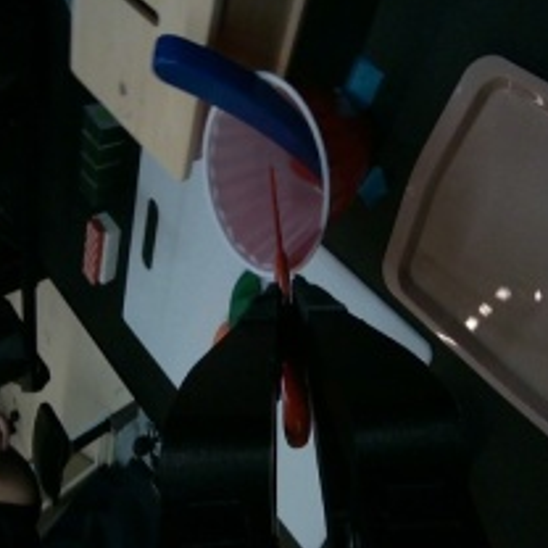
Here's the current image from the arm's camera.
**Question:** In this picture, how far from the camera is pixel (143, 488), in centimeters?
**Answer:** roughly 100.3 cm

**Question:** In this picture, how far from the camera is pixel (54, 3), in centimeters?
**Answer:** roughly 55.9 cm

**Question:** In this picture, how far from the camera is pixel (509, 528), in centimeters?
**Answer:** roughly 34.3 cm

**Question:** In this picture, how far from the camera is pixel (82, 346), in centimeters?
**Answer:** roughly 257.3 cm

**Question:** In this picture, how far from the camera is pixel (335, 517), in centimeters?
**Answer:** roughly 10.4 cm

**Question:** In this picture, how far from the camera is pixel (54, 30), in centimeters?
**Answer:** roughly 57.6 cm

